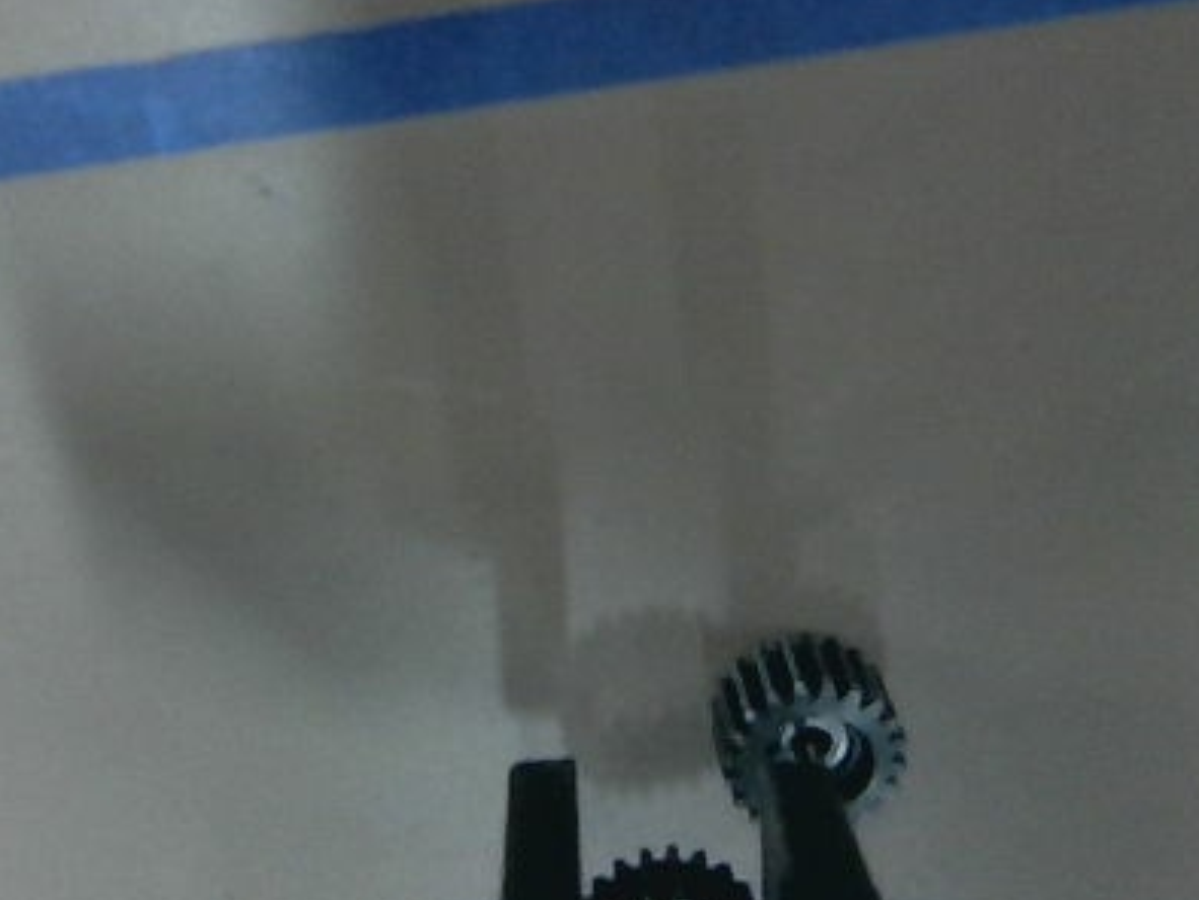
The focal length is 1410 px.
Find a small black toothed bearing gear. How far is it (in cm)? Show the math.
Pixel: (804, 694)
Endpoints: (713, 728), (895, 718)
Size in the image = sqrt((895 - 713)**2 + (728 - 718)**2) = 182 px
Real size ~ 2.1 cm
Depth = focal length * real size / size in the image = 1410 * 2.1 / 182 = 16.3 cm
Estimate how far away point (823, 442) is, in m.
0.16
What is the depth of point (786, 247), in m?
0.15
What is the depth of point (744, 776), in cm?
16.4
